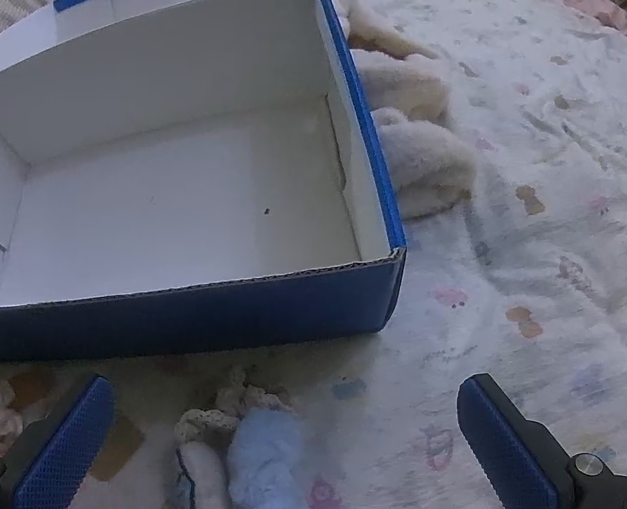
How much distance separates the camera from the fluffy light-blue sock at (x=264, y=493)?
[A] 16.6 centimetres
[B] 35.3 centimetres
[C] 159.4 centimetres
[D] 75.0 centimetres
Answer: A
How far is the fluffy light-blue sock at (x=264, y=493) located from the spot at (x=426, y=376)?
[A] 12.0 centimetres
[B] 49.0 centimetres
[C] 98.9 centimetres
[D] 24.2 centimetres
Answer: A
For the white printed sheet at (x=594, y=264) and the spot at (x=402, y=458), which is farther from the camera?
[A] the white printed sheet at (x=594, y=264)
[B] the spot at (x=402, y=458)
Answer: A
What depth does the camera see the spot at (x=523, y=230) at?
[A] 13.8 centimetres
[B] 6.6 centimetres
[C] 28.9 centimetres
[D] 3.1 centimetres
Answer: C
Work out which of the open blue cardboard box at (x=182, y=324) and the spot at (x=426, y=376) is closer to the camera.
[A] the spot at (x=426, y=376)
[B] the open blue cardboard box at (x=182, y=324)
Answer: B
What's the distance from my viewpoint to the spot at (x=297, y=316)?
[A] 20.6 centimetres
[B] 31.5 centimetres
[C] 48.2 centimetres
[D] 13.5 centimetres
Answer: A
